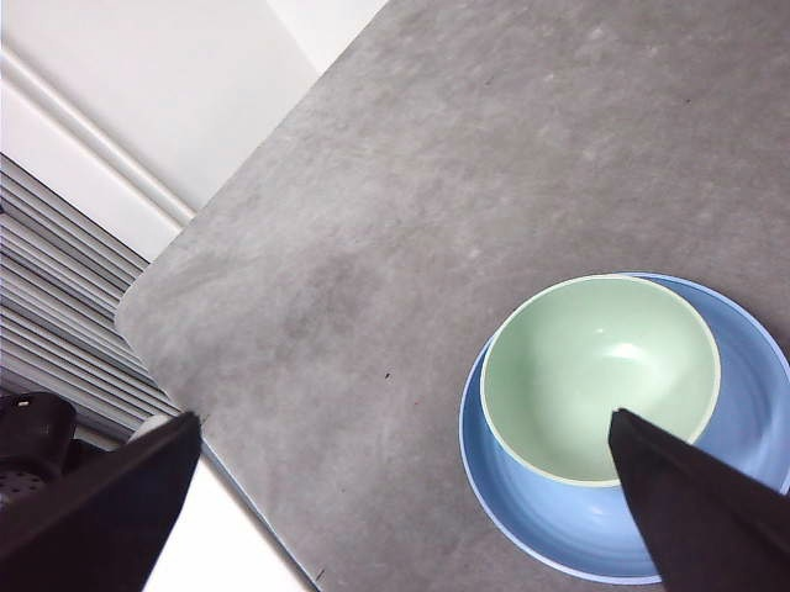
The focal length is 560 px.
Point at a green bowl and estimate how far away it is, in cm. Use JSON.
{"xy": [601, 344], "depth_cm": 37.4}
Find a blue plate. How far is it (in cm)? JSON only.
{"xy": [580, 530], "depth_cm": 33.0}
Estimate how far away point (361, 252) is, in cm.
57.6
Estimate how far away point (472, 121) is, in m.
0.603
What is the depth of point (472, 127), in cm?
59.6
